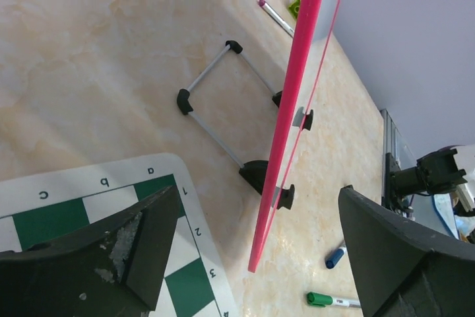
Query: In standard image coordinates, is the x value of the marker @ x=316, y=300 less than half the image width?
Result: no
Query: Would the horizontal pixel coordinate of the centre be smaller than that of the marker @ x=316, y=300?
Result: yes
